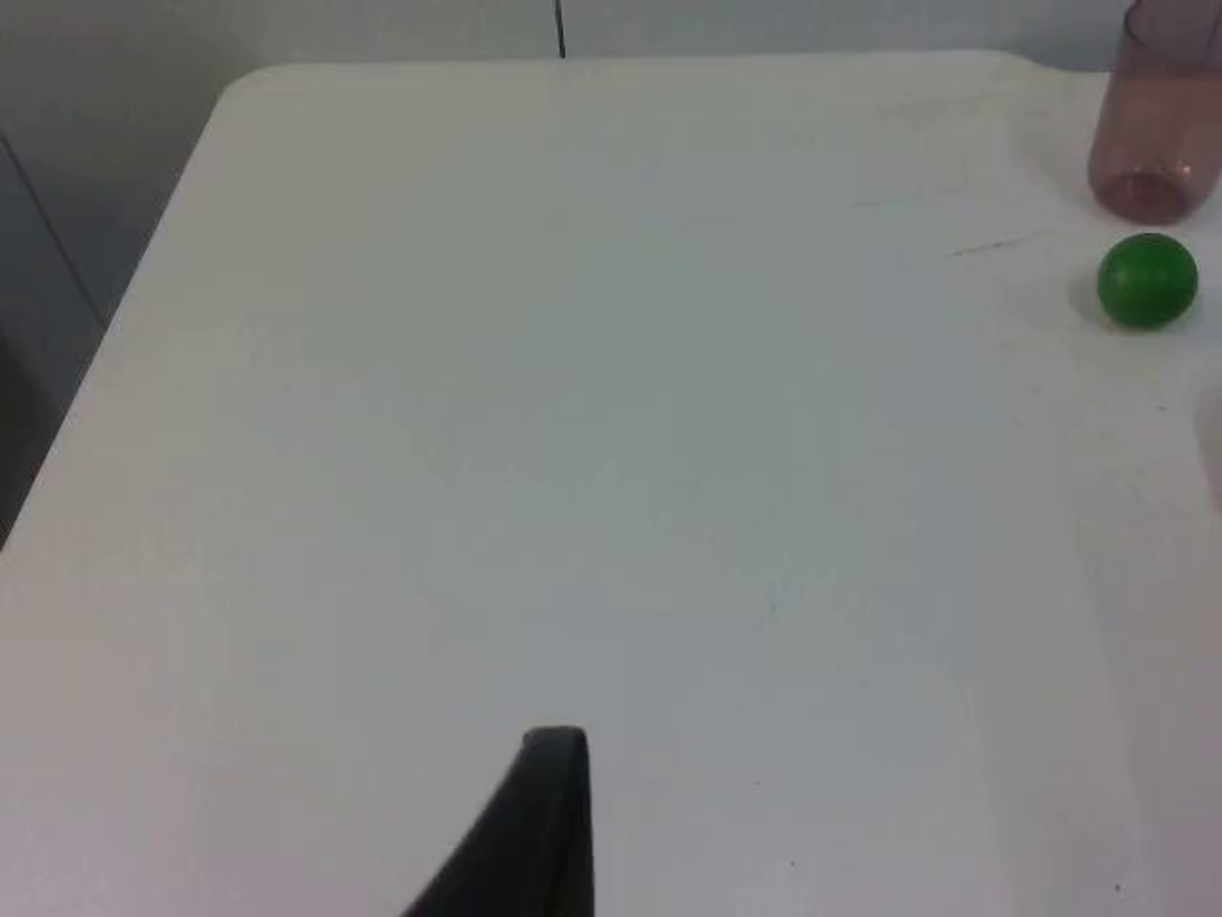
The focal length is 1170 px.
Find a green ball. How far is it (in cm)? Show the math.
Position in the image: (1146, 281)
Endpoints: (1147, 234), (1147, 331)
Size in pixels = 331 - 234 = 97 px
Physical size ~ 4.7 cm
Distance = focal length * physical size / size in pixels = 1170 * 4.7 / 97 = 56.7 cm
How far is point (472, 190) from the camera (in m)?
0.702
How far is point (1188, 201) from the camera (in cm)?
62.5
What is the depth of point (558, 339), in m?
0.606
